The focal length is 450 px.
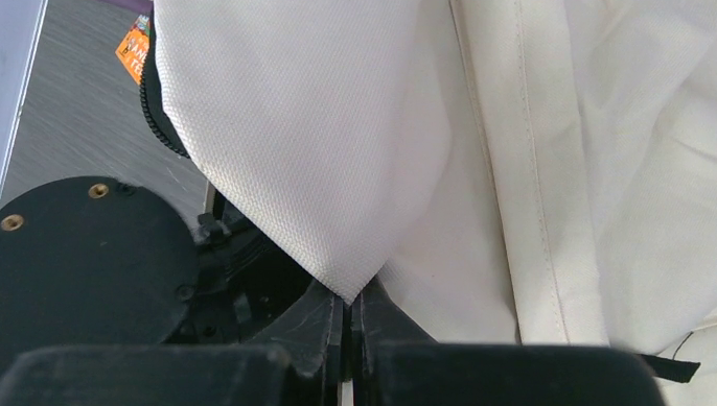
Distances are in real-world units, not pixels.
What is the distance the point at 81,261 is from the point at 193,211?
0.356m

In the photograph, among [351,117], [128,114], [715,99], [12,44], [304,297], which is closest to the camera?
[304,297]

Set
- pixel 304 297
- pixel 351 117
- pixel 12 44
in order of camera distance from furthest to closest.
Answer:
pixel 12 44, pixel 351 117, pixel 304 297

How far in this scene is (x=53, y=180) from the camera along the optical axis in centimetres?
53.4

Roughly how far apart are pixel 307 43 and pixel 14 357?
0.358ft

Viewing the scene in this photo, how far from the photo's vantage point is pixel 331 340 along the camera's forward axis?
82mm

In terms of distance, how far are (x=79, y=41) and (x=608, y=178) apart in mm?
543

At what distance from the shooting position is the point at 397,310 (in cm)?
9.9

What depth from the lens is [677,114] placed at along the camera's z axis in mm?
261

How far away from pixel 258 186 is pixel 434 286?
5.69 inches

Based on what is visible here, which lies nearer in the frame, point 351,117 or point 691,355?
point 351,117

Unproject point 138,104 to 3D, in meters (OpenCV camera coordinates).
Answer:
(-0.233, -0.104, 0.479)

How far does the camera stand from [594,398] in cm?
3.2

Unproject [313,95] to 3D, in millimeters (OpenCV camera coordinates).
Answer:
(-13, -30, 127)

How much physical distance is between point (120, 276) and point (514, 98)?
0.765ft

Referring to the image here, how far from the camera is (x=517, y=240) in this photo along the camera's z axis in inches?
10.83

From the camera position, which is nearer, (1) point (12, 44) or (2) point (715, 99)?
(2) point (715, 99)

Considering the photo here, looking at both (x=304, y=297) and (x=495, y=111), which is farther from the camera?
(x=495, y=111)

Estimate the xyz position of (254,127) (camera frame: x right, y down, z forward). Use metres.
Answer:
(-0.027, -0.019, 0.118)

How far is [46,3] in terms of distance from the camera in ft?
1.729

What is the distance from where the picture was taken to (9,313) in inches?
4.18

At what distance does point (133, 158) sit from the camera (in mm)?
485
